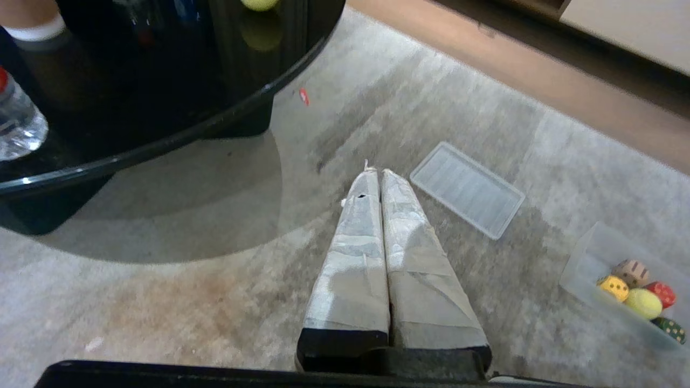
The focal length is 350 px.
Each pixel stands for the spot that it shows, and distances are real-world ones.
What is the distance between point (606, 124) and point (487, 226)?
0.678m

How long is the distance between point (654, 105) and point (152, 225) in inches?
65.18

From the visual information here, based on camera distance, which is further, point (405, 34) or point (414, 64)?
point (405, 34)

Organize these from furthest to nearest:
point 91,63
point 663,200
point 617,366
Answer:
point 663,200
point 617,366
point 91,63

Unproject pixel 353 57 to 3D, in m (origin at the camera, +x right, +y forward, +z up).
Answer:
(0.029, 1.161, 0.475)

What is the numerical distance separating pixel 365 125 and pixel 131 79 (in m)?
0.679

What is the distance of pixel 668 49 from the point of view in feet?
3.822

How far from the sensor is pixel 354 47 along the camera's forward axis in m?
1.192

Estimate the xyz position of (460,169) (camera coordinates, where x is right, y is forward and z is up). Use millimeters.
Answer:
(313, 945, 82)

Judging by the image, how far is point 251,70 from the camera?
1.372ft

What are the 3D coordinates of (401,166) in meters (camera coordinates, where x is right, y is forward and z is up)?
(0.148, 0.921, 0.087)

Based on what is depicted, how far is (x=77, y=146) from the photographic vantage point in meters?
0.329

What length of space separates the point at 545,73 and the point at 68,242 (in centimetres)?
151.5

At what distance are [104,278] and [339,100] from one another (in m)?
0.733

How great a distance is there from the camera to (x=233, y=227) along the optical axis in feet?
2.535

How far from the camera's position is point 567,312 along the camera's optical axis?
762mm

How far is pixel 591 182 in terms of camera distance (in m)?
0.988

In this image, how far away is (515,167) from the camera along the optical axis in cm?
97.7

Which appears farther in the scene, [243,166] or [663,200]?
[663,200]

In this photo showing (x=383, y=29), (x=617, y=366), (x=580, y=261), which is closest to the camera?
(x=617, y=366)

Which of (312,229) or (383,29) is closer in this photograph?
(312,229)

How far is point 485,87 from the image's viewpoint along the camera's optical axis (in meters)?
1.166

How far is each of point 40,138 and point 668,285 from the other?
3.795 ft
